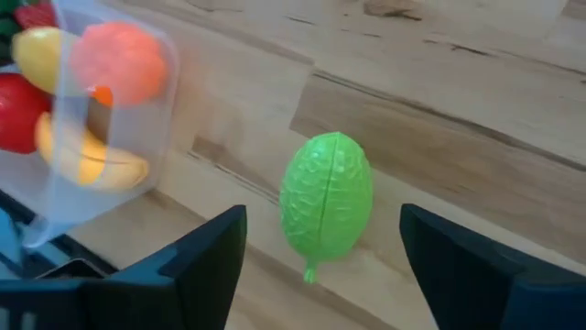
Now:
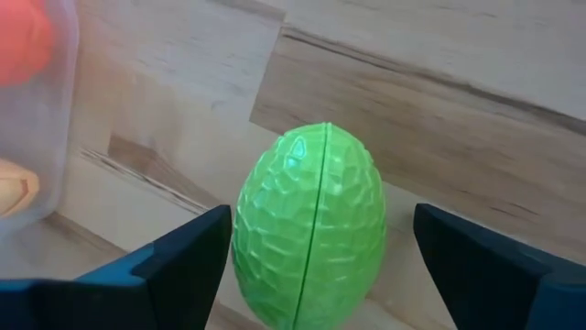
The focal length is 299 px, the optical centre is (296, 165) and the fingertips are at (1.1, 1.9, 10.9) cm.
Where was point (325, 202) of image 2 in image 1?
[334, 176]
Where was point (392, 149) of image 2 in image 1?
[380, 147]
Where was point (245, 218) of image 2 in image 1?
[288, 185]
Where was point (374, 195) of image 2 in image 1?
[362, 174]
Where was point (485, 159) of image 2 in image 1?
[440, 155]
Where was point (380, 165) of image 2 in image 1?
[372, 158]
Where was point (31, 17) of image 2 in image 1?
[150, 60]
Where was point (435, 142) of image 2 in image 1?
[408, 144]
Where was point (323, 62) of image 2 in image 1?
[338, 92]
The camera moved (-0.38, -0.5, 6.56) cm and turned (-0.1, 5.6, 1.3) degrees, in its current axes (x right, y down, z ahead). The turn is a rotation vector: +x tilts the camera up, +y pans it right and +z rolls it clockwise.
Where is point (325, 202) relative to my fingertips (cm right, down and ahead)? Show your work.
In image 1: (334, 176)
Lens distortion: small
Without the rotation = (334, 176) rotated by (0.1, -5.6, -1.3) degrees = (305, 175)
Shift in y = 175 − 202 = -27 px
Pixels from centre = 175 − 165 = 10 px
Depth = (focal length × move down − pixels from centre × move ahead) / shift = (299 × (-0.5) − 10 × 6.56) / (-27) = (-149.5 − 65.6) / (-27) = -215.1 / (-27) = 8.0 cm
Right of the camera = (x − centre x) × depth / focal length = (325 − 296) × 8.0 / 299 = 0.8 cm
Down from the camera = (y − centre y) × depth / focal length = (202 − 165) × 8.0 / 299 = 1.0 cm
From the fingertips = (right, down, depth) − fingertips = (0.8, 1.0, 8.0) − (1.1, 1.9, 10.9) = (-0.3, -0.9, -2.9) cm
Would the fingertips close on that exact spot? no
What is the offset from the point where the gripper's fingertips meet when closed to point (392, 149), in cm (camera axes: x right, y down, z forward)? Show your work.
In image 1: (380, 147)
Lens distortion: small
Without the rotation = (380, 147) rotated by (0.1, -5.6, -1.3) degrees = (349, 145)
Shift in x = 349 − 392 = -43 px
Pixels from centre = 349 − 296 = 53 px
Depth = (focal length × move right − pixels from centre × move ahead) / shift = (299 × (-0.38) − 53 × 6.56) / (-43) = (-113.62 − 347.68) / (-43) = -461.3 / (-43) = 10.7 cm
Right of the camera = (x − centre x) × depth / focal length = (392 − 296) × 10.7 / 299 = 3.4 cm
Down from the camera = (y − centre y) × depth / focal length = (149 − 165) × 10.7 / 299 = -0.6 cm
From the fingertips = (right, down, depth) − fingertips = (3.4, -0.6, 10.7) − (1.1, 1.9, 10.9) = (2.3, -2.5, -0.2) cm
Would the fingertips close on that exact spot? no
